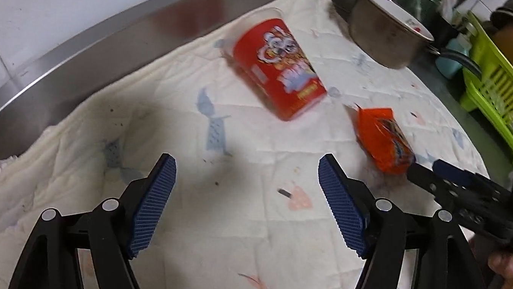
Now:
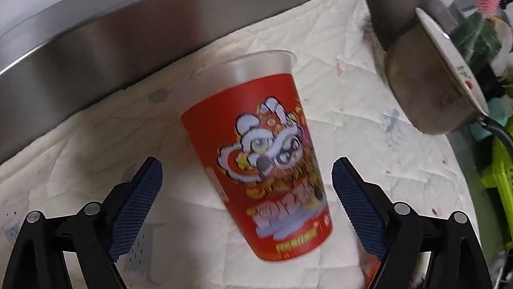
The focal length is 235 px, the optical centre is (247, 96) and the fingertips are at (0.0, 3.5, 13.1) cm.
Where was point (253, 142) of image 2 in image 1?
[273, 43]
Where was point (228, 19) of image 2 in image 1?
[240, 8]
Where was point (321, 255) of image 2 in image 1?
[331, 130]
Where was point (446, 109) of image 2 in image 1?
[394, 41]
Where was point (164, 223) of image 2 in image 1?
[229, 115]
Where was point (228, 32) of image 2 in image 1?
[243, 13]
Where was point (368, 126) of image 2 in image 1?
[342, 63]
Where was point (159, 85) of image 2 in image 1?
[214, 38]
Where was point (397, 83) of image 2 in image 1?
[359, 38]
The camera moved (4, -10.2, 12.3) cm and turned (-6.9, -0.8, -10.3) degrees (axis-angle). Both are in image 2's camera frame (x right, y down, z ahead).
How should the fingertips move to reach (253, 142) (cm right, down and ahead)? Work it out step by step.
In image 1: (273, 43)
Lens distortion: small
With the camera's turn undone = (273, 43) rotated by (6.9, 0.8, 10.3) degrees = (289, 18)
Disparity in y = 18 - 142 = -124 px
Pixels from centre = 18 - 96 = -78 px
Depth = (focal length · move down - pixels from centre · move ahead) / disparity = (235 · (-10.2) - (-78) · 12.3) / (-124) = (-2397 - (-959.4)) / (-124) = -1437.6 / (-124) = 11.6 cm
Right of the camera = (x - centre x) · depth / focal length = (253 - 247) · 11.6 / 235 = 0.3 cm
Down from the camera = (y - centre y) · depth / focal length = (142 - 96) · 11.6 / 235 = 2.3 cm
From the fingertips = (right, down, depth) - fingertips = (0.3, 2.3, 11.6) - (0.0, 3.5, 13.1) = (0.3, -1.2, -1.5) cm
Between the fingers? maybe
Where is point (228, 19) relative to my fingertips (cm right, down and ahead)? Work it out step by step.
In image 1: (240, 8)
Lens distortion: too large to triangulate
Estimated depth ≈ 15.6 cm
Right of the camera ≈ -1.3 cm
Down from the camera ≈ -5.3 cm
From the fingertips = (right, down, depth) - fingertips = (-1.3, -5.3, 15.6) - (0.0, 3.5, 13.1) = (-1.3, -8.8, 2.5) cm
Between the fingers? no
